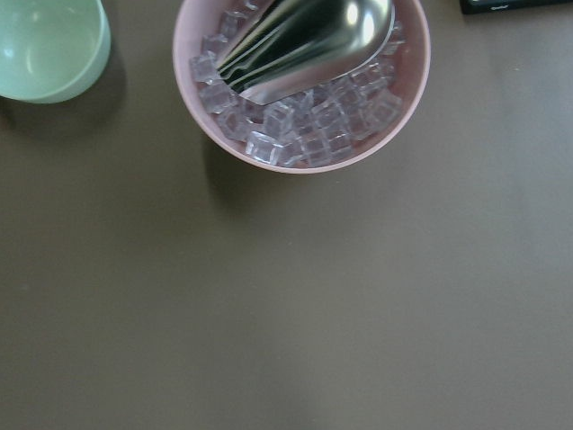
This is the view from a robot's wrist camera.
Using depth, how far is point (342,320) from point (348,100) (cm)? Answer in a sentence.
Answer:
Going straight from point (342,320) to point (348,100) covers 20.2 centimeters.
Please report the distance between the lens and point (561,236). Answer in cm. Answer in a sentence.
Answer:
Along the camera's viewing axis, point (561,236) is 39.4 centimeters out.
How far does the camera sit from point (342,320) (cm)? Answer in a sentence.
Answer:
The scene depth at point (342,320) is 39.3 centimeters.
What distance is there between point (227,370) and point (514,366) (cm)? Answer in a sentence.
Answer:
Going straight from point (227,370) to point (514,366) covers 26.8 centimeters.
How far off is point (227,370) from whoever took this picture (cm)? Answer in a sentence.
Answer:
From the lens, point (227,370) is about 39.2 centimeters away.
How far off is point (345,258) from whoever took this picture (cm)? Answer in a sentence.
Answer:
Seen from the camera, point (345,258) lies at a depth of 39.9 centimeters.
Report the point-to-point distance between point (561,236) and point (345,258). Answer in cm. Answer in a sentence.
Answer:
Point (561,236) and point (345,258) are 20.6 centimeters apart.
